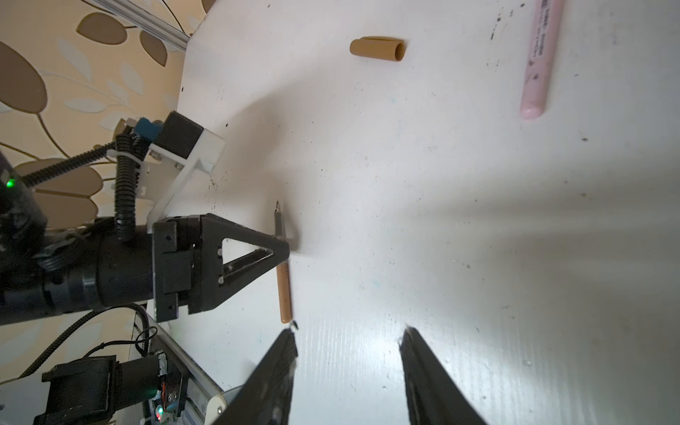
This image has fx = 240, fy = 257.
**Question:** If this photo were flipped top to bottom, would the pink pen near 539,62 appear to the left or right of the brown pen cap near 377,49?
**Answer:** Right

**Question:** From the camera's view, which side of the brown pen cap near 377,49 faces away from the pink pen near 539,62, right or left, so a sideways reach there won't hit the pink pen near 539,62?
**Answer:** Left

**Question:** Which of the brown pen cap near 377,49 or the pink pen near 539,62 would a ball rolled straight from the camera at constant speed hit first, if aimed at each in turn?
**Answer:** The pink pen

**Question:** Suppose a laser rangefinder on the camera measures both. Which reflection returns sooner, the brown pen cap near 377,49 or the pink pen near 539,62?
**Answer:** The pink pen

